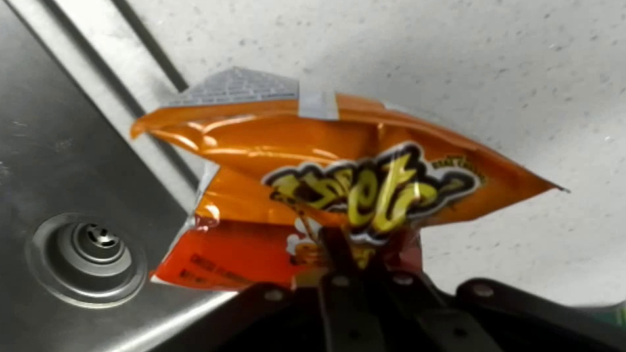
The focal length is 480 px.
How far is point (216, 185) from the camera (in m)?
0.15
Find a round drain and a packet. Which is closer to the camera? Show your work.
Round drain: pixel (85, 259), depth ≈ 51.9 cm
Packet: pixel (330, 161), depth ≈ 13.5 cm
Compare the depths: 13.5 < 51.9
Answer: packet
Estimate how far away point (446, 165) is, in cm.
13.4
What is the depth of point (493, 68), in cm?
25.5
